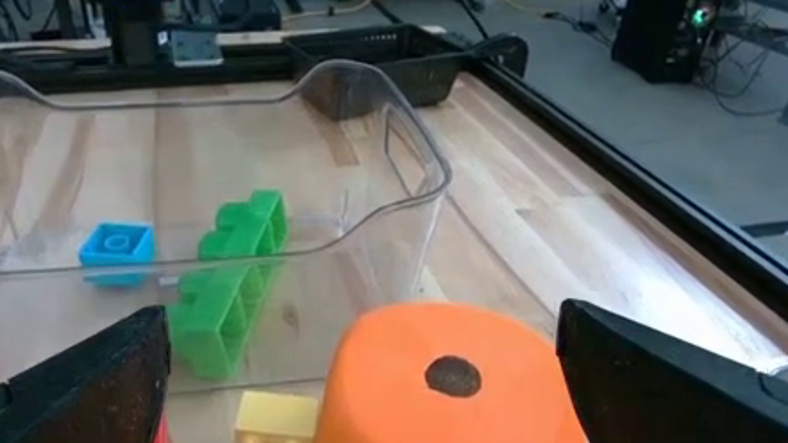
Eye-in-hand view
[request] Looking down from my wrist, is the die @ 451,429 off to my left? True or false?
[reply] false
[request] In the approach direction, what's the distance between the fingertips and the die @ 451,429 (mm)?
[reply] 43
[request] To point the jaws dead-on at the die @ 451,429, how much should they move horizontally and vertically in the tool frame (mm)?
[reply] 27 right, then 55 down
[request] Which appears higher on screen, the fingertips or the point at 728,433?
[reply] the fingertips
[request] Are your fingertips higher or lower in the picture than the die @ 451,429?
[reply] higher
